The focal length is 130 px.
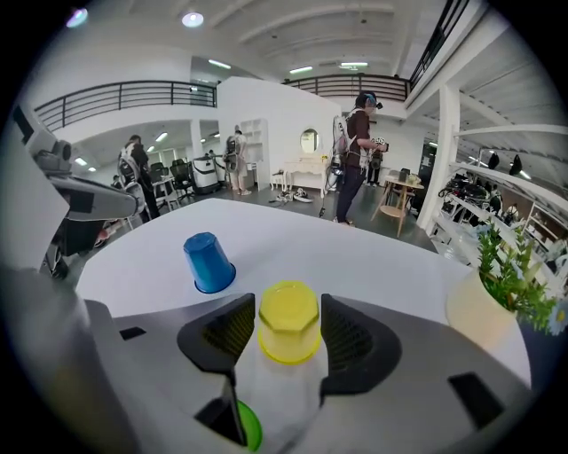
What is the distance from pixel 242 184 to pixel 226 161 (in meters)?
0.706

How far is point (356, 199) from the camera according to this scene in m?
2.919

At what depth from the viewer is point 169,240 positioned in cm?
30.4

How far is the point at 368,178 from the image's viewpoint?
172.93 inches

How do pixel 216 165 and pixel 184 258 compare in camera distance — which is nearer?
pixel 184 258

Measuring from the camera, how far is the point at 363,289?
19.0cm

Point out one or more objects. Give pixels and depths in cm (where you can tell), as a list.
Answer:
- yellow cup [288, 324]
- blue cup [209, 263]: 17.1 cm
- potted plant [497, 293]

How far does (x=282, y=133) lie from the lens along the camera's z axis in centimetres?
305.7

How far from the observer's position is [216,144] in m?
5.663

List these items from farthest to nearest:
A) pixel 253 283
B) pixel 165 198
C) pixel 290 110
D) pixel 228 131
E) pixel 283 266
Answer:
pixel 228 131, pixel 290 110, pixel 165 198, pixel 283 266, pixel 253 283

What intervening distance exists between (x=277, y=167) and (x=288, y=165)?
63.5cm

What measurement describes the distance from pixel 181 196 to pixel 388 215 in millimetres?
5088

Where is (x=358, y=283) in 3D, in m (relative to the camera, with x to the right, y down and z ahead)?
(0.118, 0.092, 0.201)

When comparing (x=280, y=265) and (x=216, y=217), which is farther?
(x=216, y=217)

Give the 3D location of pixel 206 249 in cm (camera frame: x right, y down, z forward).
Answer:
(-11.0, 2.8, 16.4)

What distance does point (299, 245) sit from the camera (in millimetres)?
296

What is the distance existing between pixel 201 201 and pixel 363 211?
2.538 metres

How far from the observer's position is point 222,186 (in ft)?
13.565
